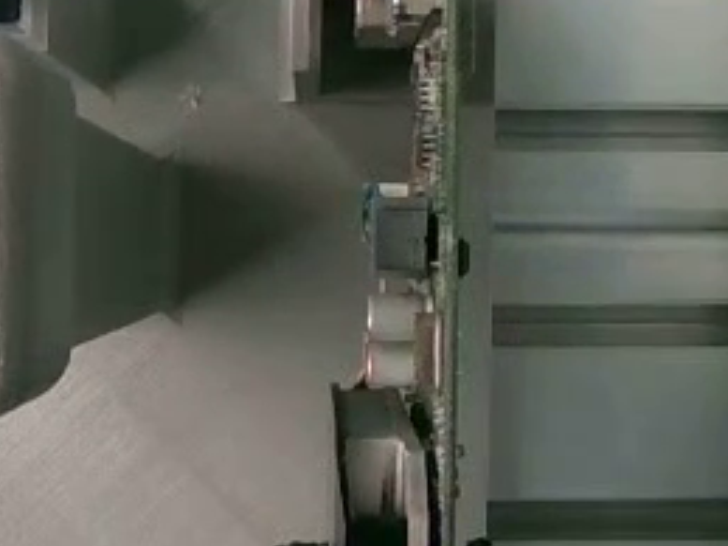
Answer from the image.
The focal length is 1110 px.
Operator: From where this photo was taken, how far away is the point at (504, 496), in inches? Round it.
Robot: 9 inches or so.
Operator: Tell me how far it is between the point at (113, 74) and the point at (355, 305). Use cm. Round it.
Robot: The distance is about 7 centimeters.
